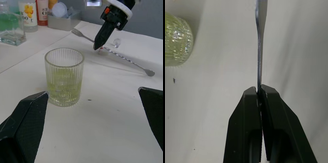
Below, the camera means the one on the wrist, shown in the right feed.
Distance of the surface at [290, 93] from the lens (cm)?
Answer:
The distance between the lens and the surface at [290, 93] is 14.5 cm.
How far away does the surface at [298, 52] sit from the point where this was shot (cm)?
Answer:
The surface at [298, 52] sits 13.9 cm from the camera.
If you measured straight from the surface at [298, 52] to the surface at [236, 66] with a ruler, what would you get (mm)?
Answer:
From the surface at [298, 52] to the surface at [236, 66] it is 71 mm.
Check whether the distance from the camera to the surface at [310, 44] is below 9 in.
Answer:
yep
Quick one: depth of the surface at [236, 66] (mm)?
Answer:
From the lens, the surface at [236, 66] is about 161 mm away.
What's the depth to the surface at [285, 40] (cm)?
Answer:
The camera sees the surface at [285, 40] at a depth of 14.1 cm.
